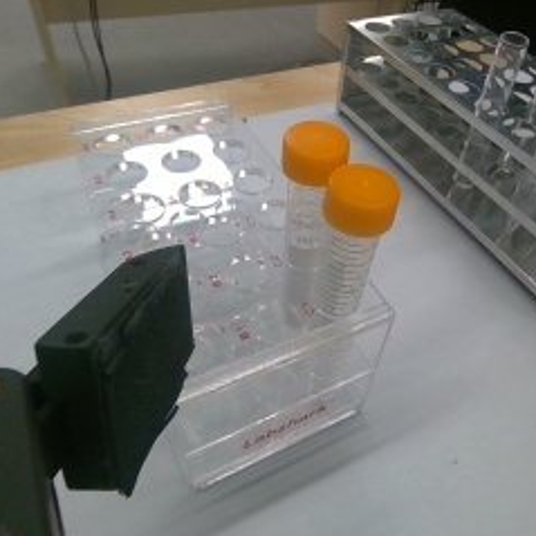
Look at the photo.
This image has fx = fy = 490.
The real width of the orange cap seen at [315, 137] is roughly 0.8 inches.
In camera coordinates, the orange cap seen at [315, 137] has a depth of 5.8 inches.
